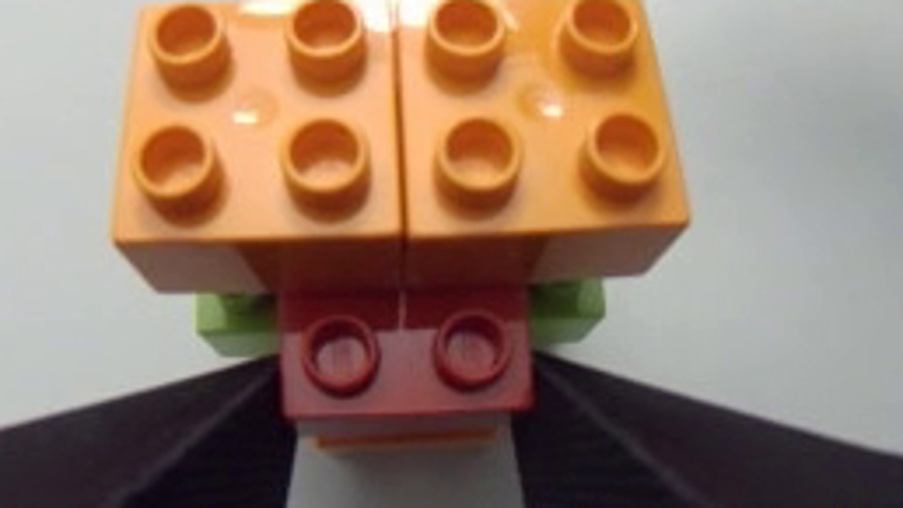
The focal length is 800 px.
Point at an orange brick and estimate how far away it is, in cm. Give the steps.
Location: (544, 180)
Edge pixels: (403, 140), (669, 132)
Size in the image = sqrt((669 - 403)^2 + (140 - 132)^2) = 266 px
True size: about 3.0 cm
Depth = focal length * true size / size in the image = 800 * 3.0 / 266 = 9.0 cm
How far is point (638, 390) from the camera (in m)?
0.08
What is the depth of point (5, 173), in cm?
18.0
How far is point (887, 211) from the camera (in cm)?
15.5
